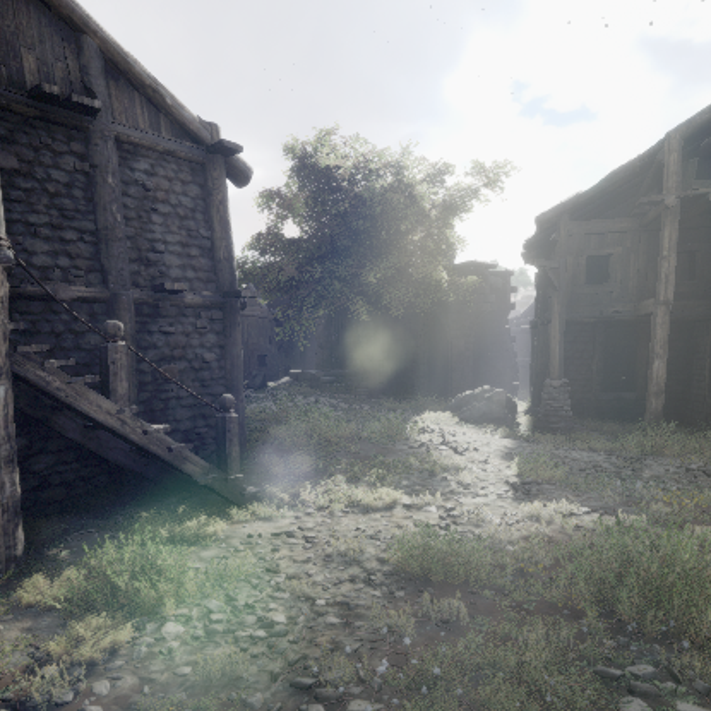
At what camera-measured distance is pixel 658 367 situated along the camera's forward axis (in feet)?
51.5

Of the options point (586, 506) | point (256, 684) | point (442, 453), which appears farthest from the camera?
point (442, 453)

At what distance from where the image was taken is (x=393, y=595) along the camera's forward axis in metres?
5.63

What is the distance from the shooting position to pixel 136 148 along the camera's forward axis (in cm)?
1029

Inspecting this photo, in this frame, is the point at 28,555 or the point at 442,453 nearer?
the point at 28,555

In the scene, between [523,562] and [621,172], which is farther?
[621,172]

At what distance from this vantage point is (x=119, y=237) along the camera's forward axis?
9.70 m

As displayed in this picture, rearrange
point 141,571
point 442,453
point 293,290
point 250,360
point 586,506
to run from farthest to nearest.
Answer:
point 250,360
point 293,290
point 442,453
point 586,506
point 141,571

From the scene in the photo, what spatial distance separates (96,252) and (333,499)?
590cm

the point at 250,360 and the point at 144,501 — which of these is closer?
the point at 144,501

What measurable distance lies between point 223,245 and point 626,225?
13357 mm

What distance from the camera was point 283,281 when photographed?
22.6 meters

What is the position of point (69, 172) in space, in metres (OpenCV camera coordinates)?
(-4.82, -3.03, 9.32)

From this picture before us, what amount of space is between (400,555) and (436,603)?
1196 millimetres

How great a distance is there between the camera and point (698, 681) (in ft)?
13.2

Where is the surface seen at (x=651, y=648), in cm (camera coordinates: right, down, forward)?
(254, 253, 459)

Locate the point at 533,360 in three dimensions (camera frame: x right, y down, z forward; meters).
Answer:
(7.47, 0.33, 23.55)

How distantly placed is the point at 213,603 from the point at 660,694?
3.94 meters

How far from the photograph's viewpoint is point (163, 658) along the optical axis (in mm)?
4384

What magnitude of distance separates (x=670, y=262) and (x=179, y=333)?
521 inches

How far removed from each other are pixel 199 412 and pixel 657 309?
12.8 m

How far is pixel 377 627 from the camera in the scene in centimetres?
473

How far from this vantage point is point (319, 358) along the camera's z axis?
33988 mm
